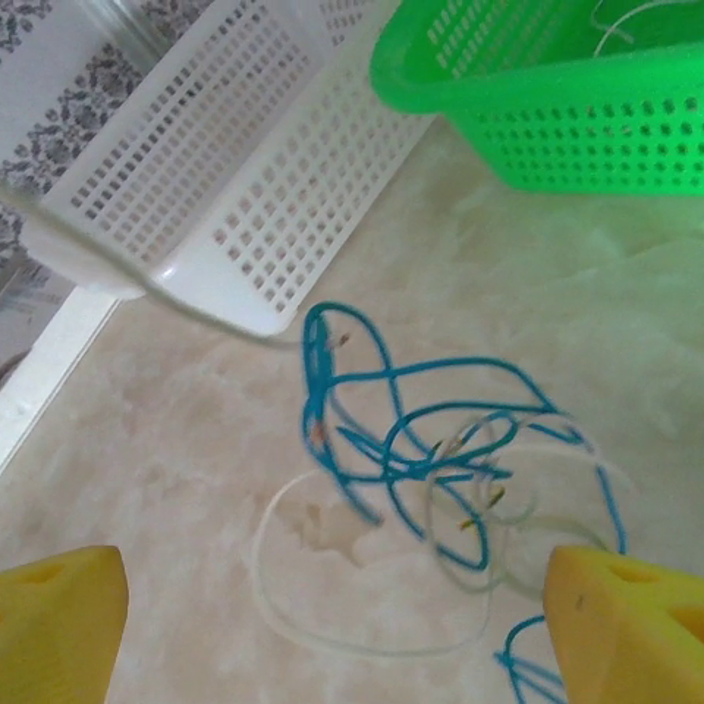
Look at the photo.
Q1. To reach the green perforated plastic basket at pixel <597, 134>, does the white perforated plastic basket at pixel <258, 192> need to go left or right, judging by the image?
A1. right

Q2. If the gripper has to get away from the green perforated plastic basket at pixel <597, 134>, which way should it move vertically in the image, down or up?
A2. down

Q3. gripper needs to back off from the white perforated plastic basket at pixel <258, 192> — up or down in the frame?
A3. down

